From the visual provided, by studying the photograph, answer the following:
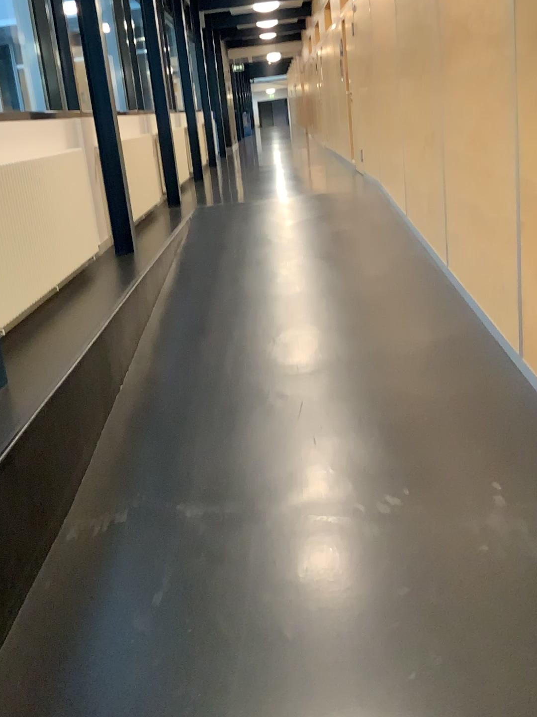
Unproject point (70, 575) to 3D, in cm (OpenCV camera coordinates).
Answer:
(-67, 73, 270)

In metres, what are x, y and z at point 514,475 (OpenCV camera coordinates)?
(0.93, 0.44, 3.06)

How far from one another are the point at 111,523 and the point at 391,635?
1.21 metres

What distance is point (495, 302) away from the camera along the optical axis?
4271mm

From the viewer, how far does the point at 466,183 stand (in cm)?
451

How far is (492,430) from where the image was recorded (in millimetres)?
3417

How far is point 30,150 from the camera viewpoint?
4.58 meters

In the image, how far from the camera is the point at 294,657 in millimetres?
2200

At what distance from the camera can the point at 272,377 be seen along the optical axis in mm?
4131

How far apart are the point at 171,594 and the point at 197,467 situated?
0.87 metres

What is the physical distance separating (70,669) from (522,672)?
1.20 metres

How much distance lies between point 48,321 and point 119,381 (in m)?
0.50

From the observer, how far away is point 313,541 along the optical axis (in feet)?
9.03

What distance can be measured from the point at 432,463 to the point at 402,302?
1930 mm

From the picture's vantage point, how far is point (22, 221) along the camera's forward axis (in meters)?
4.12

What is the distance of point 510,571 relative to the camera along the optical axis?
2.49m

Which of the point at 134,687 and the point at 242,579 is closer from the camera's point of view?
the point at 134,687

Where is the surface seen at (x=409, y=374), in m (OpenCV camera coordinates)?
(0.71, 0.08, 4.01)

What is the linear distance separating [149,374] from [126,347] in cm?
19
